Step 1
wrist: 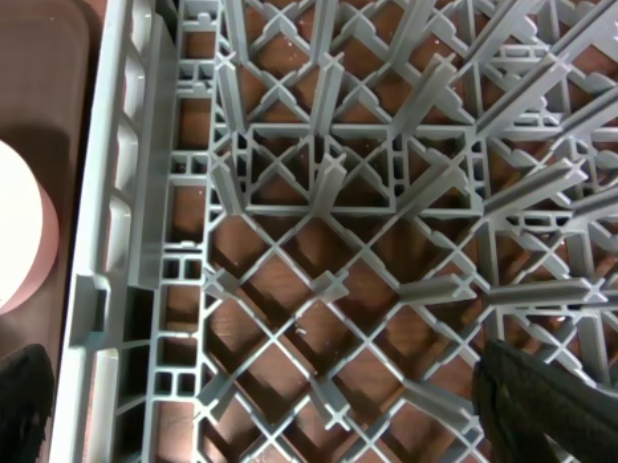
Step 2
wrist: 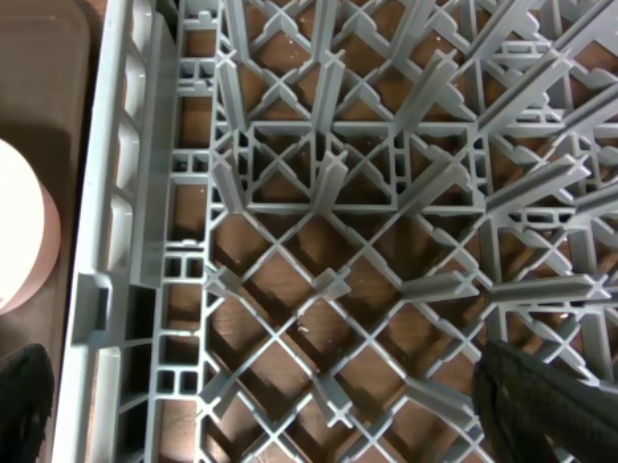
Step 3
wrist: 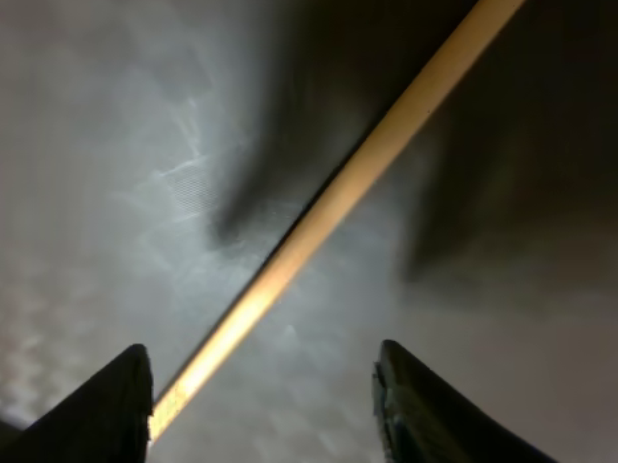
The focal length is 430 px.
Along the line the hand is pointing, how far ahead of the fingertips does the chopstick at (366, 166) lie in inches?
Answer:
0.8 inches
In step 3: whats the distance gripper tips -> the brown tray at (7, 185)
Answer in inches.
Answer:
3.4 inches
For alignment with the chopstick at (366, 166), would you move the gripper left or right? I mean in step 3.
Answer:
Right
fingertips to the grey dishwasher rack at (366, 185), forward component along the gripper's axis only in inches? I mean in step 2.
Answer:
7.5 inches
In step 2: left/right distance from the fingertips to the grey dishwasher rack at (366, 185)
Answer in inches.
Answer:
Right 2.8 inches
